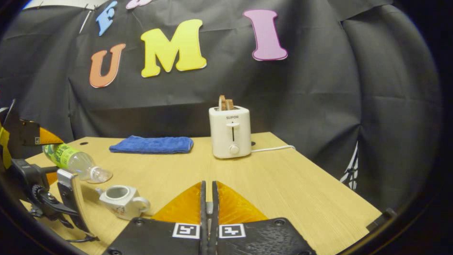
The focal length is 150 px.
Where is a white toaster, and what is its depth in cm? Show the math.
Pixel: (230, 121)
Edges: (210, 133), (250, 130)
Span in the image = sqrt((250 - 210)^2 + (133 - 130)^2) = 40 px
Real span ≈ 12.1 cm
Depth = focal length * real span / span in the image = 150 * 12.1 / 40 = 45.4 cm
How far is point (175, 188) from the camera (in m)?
0.305
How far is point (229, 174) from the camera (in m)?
0.360
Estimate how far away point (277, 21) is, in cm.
53.5
